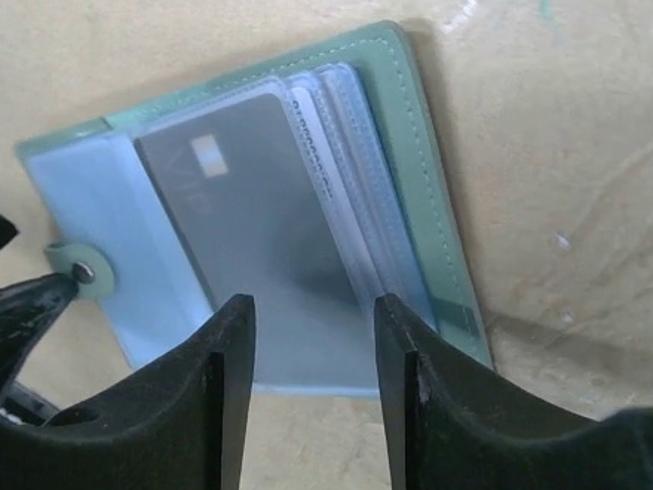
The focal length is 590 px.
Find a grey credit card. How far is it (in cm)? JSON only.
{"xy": [226, 167], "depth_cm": 16.4}
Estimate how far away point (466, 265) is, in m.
0.145
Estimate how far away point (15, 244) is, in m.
0.265
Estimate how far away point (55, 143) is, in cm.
20.9
